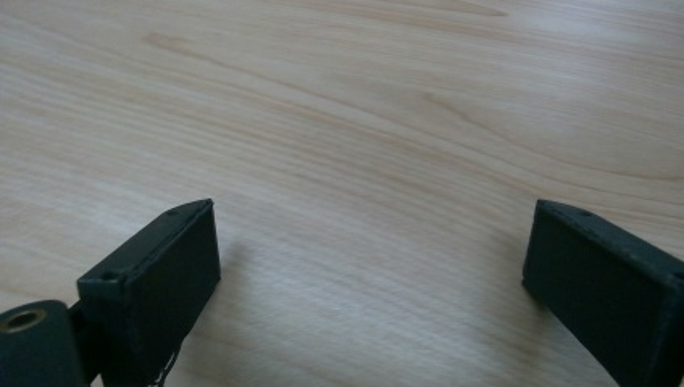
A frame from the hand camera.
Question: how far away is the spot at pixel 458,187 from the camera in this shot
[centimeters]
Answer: 11.2 centimeters

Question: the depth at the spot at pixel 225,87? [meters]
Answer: 0.132 meters

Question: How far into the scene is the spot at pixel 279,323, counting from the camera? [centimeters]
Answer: 9.3 centimeters

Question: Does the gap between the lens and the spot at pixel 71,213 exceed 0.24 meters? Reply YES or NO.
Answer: NO

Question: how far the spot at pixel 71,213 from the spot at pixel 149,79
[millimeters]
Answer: 57 millimeters

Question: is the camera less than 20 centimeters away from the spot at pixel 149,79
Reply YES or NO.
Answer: YES

